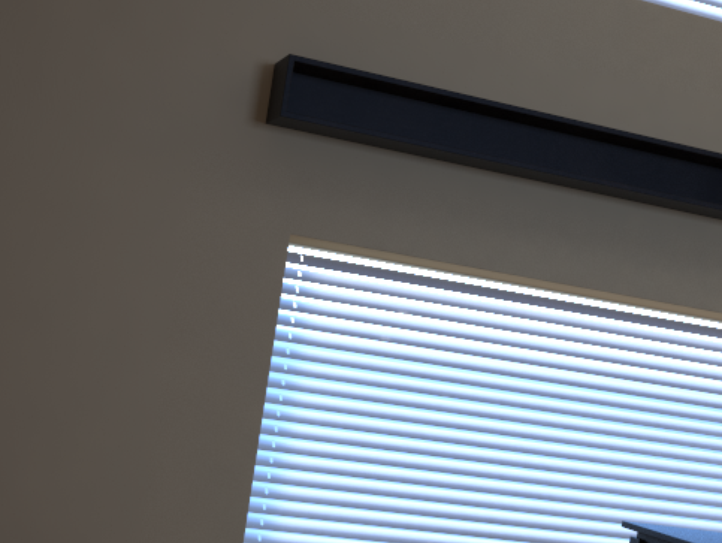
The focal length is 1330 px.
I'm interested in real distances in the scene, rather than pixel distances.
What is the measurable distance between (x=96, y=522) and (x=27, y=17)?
170 centimetres

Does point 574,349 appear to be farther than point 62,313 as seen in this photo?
Yes

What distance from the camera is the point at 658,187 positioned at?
5.15 metres

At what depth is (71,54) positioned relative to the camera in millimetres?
4505

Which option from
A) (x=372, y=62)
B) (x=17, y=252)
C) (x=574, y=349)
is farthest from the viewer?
(x=574, y=349)

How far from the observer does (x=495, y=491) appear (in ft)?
17.5

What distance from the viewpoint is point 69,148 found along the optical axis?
4.49 metres

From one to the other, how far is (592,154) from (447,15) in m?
0.76

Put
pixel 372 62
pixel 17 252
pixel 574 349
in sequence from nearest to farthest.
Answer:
pixel 17 252
pixel 372 62
pixel 574 349

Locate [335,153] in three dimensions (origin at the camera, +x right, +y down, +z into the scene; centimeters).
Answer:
(-9, -42, 478)

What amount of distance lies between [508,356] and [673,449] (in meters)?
0.88

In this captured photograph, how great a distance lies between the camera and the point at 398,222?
4850 mm

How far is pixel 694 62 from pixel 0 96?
8.67 feet

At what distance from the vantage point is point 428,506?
5254mm

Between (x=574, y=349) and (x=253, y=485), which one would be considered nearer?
(x=253, y=485)

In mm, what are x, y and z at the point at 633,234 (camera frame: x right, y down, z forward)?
(1060, -145, 5152)

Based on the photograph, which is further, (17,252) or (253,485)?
(253,485)

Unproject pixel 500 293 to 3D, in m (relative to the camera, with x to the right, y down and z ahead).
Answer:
(0.56, 0.09, 5.36)

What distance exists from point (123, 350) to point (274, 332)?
532 millimetres

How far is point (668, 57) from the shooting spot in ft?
17.1

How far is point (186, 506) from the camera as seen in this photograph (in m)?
4.59

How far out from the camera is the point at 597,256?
5099mm

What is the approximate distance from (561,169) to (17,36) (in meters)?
2.01
